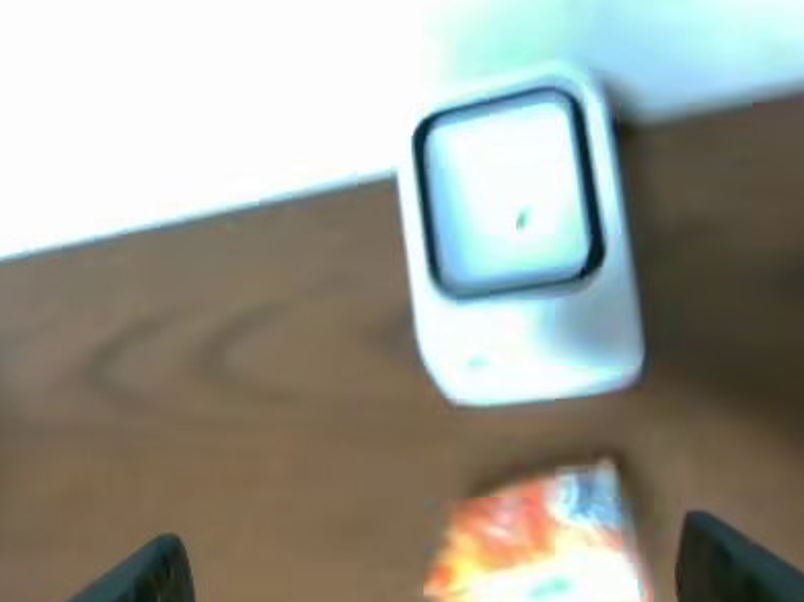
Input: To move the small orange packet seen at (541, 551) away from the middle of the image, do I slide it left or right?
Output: right
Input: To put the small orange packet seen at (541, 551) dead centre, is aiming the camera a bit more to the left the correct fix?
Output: no
